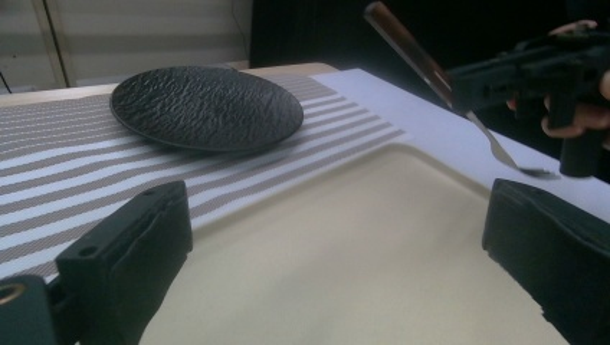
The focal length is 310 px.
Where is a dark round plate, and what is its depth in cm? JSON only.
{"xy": [210, 109], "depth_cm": 37.2}
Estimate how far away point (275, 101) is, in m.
0.407
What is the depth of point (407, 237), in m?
0.266
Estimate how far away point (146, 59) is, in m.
1.411
